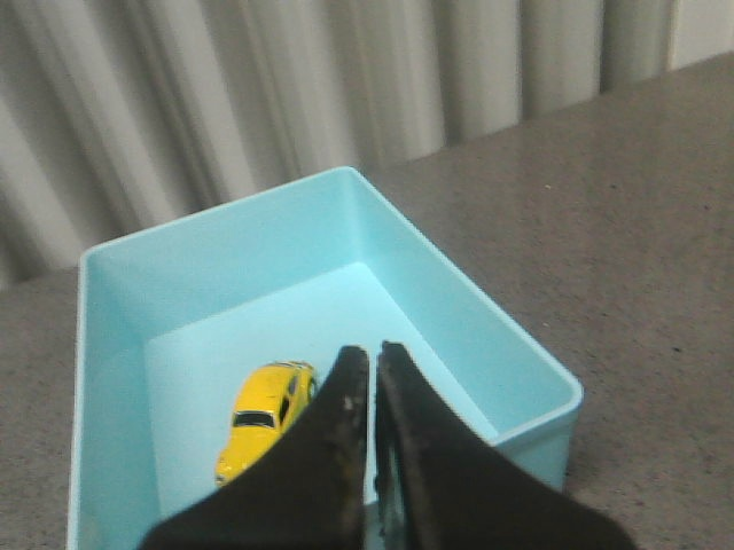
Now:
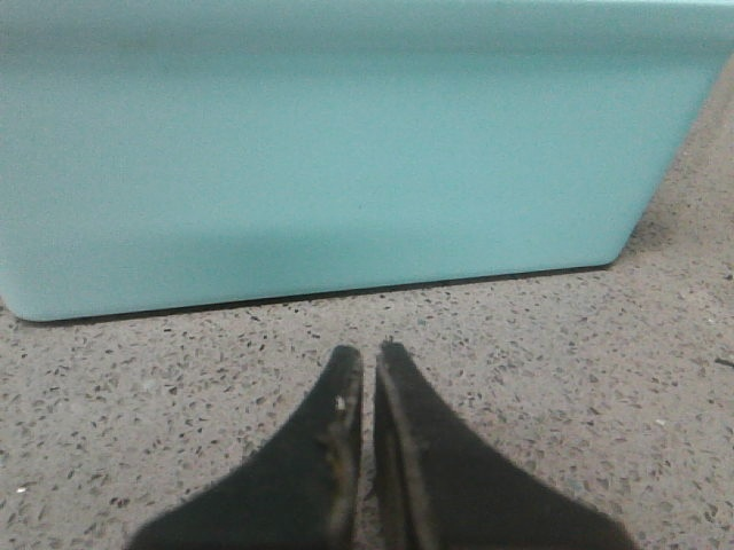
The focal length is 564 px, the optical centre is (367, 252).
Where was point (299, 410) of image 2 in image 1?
on the gripper
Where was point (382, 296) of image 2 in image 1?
out of view
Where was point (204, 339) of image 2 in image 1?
out of view
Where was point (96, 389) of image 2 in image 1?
out of view
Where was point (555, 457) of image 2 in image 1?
out of view
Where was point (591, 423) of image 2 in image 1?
out of view
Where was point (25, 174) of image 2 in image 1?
out of view
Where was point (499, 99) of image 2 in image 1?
hidden
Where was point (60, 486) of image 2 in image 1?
out of view
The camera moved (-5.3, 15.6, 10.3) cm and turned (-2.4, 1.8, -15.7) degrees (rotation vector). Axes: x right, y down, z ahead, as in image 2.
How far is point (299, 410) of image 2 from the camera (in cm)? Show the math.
In image 1: it moves with the camera, so can't triangulate
Estimated depth ≈ 8.4 cm
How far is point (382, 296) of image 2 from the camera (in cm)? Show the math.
In image 1: out of view, so can't triangulate
Estimated depth ≈ 20.6 cm
